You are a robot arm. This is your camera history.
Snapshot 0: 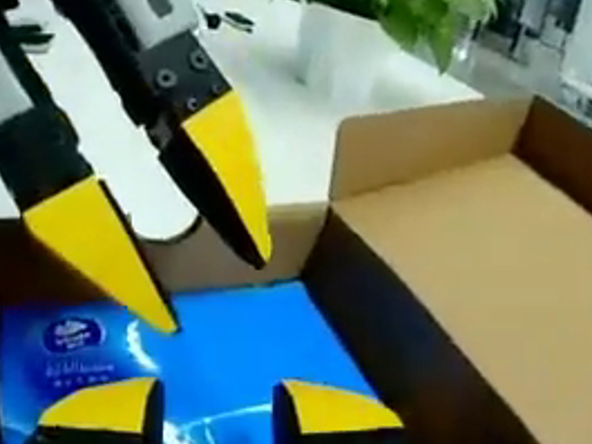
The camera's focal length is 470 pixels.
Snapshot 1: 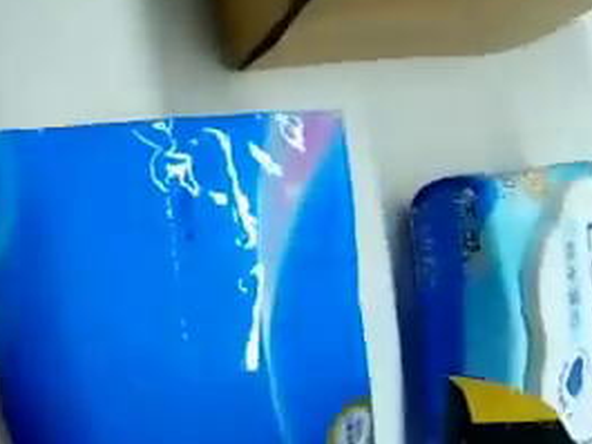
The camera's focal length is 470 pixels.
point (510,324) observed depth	0.150 m
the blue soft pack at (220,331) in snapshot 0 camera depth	0.175 m
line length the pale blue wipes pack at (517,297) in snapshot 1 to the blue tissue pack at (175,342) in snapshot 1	0.115 m
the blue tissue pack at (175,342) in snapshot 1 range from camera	0.107 m
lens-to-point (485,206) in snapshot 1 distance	0.159 m
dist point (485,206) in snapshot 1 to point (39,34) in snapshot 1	0.173 m
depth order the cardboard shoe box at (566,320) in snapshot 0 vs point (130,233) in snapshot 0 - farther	the cardboard shoe box at (566,320) in snapshot 0
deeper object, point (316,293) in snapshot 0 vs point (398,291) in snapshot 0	point (316,293) in snapshot 0
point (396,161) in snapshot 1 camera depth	0.198 m
